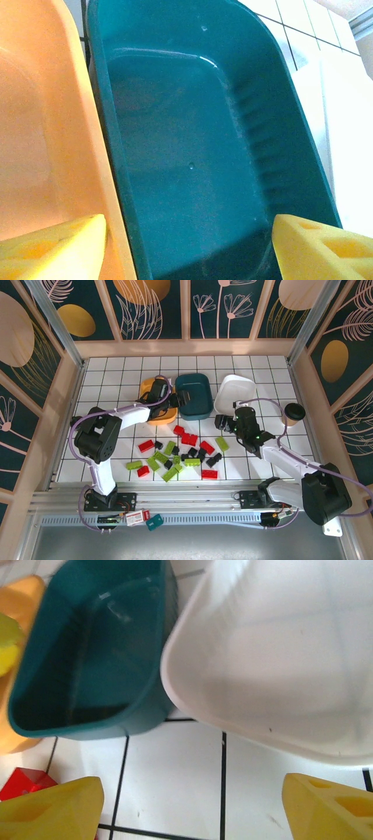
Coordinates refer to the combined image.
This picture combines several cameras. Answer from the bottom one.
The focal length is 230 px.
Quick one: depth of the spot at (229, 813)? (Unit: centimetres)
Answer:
17.8
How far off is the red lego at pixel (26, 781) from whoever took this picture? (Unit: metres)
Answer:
0.220
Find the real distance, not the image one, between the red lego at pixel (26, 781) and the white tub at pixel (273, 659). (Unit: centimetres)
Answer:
26.2
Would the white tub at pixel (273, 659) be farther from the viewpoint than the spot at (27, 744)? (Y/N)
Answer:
N
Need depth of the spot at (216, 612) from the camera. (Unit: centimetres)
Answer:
23.8
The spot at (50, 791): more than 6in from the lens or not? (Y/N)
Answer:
N
